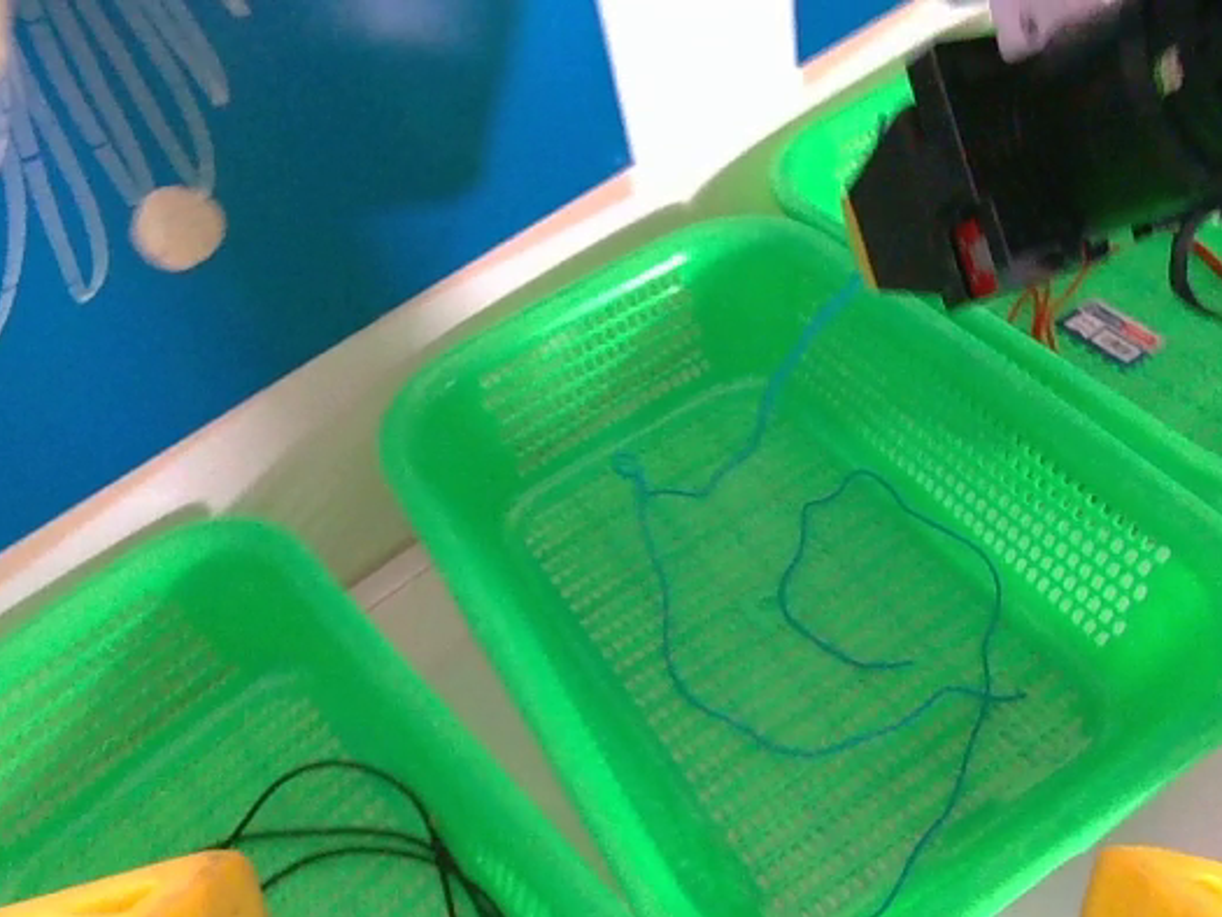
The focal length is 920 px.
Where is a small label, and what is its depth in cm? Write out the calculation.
Location: (1097, 324)
Edges: (1073, 312), (1148, 355)
Span in the image = sqrt((1148 - 1073)^2 + (355 - 312)^2) = 86 px
Actual span ≈ 5.0 cm
Distance = focal length * actual span / span in the image = 920 * 5.0 / 86 = 53.5 cm
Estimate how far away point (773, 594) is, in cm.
47.7
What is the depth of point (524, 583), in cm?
50.4
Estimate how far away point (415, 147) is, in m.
0.43
